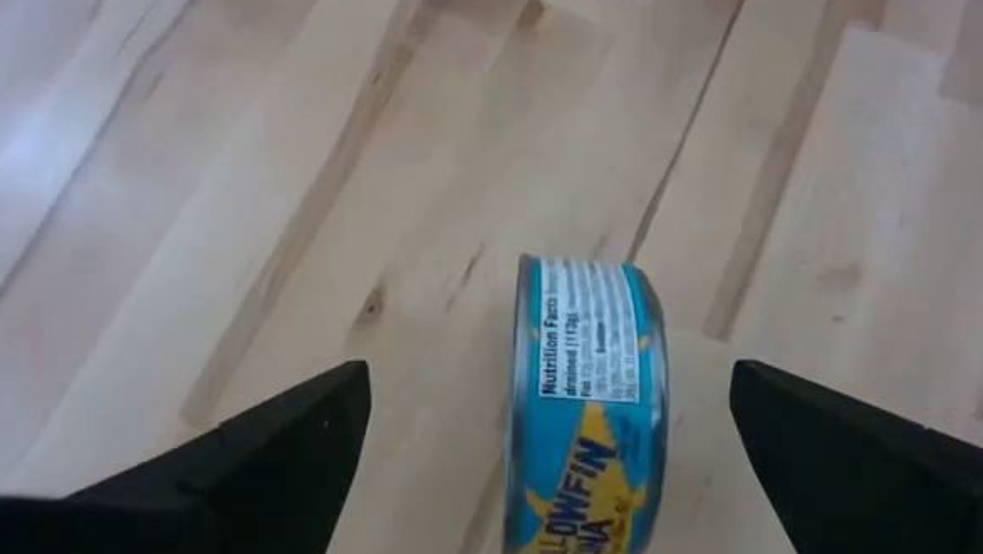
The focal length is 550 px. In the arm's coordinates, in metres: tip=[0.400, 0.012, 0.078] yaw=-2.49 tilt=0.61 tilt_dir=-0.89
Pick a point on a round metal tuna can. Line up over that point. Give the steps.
Round metal tuna can: at (587, 433)
Going straight down, the gripper lands at: (552, 384)
Offset right in the image ≈ 0.007 m
Offset up in the image ≈ -0.010 m
Image right, in the arm's axes = (cos(yaw), sin(yaw)) = (cos(-2.49), sin(-2.49)) = (-0.795, -0.606)
Image up, in the arm's axes = (-sin(yaw), cos(yaw)) = (0.606, -0.795)
Move = offset right × image right + offset up × image up = 0.007 × (-0.795, -0.606) + (-0.010) × (0.606, -0.795) = (-0.012, 0.004) m
Goal = tip + move = (0.400, 0.012) + (-0.012, 0.004) = (0.388, 0.016) m
Distance to move = √((-0.012)² + 0.004²) = 0.013 m
Lined up before the move (within 0.02 m)? 0.013 < 0.02, so yes
